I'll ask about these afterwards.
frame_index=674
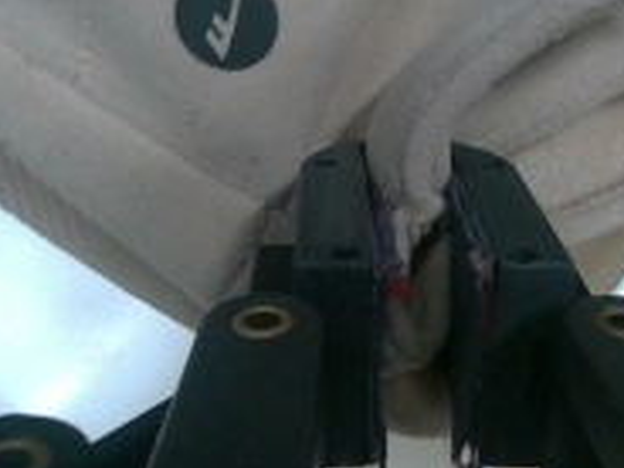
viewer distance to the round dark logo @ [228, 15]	13 centimeters
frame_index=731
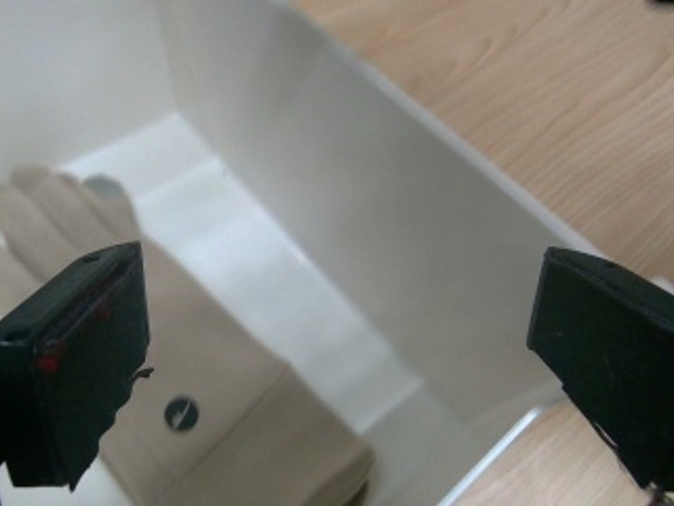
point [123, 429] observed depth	19 centimeters
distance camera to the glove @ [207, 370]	21 centimeters
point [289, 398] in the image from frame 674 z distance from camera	6 centimeters
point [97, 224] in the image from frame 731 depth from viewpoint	23 centimeters
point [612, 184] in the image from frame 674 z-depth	12 centimeters
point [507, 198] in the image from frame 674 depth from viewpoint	9 centimeters
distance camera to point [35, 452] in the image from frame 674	6 centimeters
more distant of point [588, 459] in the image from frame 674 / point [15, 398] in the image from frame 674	Point [15, 398] in the image from frame 674
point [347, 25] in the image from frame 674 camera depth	13 centimeters
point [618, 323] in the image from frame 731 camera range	8 centimeters
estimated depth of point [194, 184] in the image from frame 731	29 centimeters
